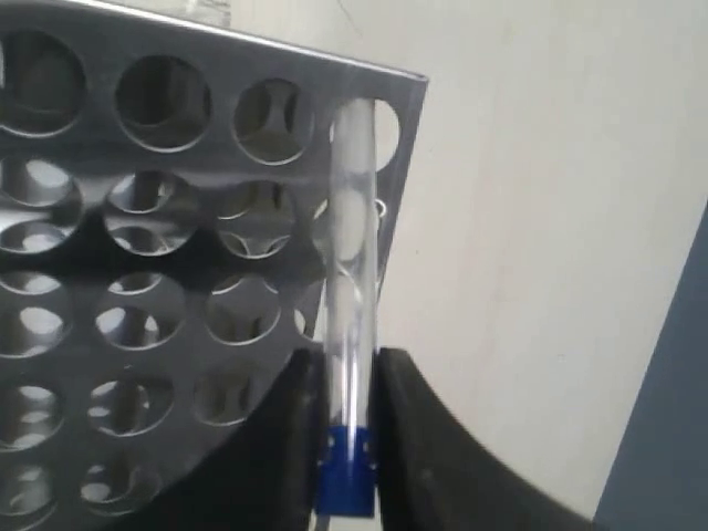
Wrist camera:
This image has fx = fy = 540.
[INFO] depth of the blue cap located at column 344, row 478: 9.5 centimetres.
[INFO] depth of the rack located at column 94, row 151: 12.1 centimetres.
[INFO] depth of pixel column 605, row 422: 41.0 centimetres.
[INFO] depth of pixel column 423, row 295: 29.2 centimetres.
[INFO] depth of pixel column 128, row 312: 14.0 centimetres.
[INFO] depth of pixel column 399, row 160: 15.7 centimetres.
